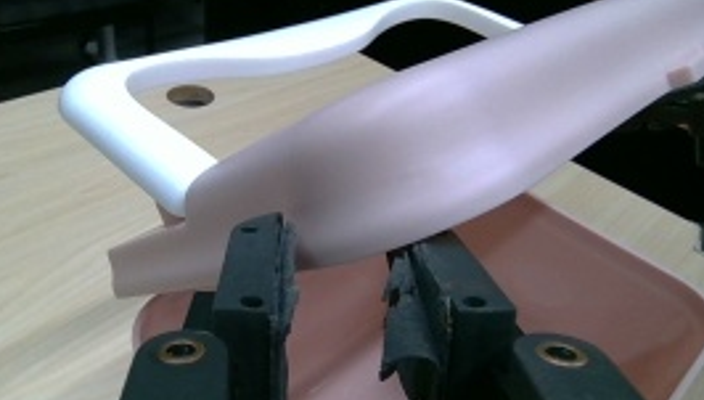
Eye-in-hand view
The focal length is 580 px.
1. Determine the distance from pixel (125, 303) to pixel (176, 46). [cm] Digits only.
192.0
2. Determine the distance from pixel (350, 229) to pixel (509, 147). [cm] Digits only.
3.3
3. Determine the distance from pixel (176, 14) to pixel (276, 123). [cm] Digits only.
200.4
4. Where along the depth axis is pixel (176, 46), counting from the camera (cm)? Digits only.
210.3
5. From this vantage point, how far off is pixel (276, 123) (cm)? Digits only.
57.9
